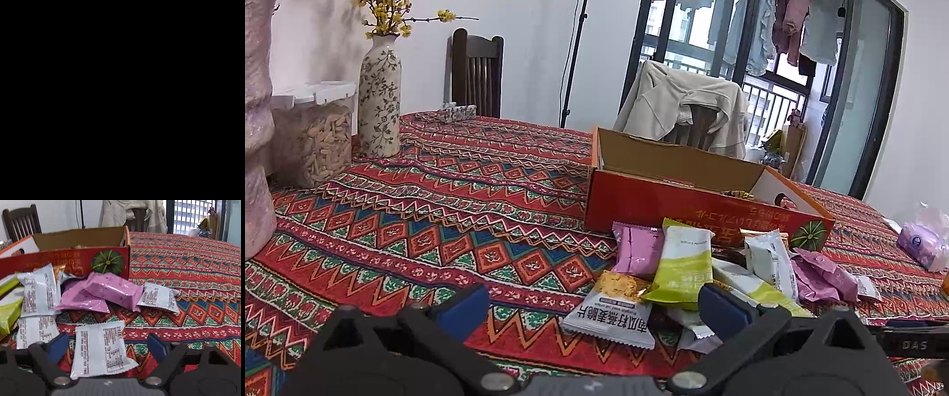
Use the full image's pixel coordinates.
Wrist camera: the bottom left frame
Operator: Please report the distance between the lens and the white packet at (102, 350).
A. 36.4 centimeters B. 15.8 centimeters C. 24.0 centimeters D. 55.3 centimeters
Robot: B.
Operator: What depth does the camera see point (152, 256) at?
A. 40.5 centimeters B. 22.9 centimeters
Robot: A.
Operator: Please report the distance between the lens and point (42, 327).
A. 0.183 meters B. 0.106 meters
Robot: A.
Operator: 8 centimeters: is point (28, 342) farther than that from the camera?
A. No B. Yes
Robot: B.
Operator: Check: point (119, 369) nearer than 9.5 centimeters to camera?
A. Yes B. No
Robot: B.
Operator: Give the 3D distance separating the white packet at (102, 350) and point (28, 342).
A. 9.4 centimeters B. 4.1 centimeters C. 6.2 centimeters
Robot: A.
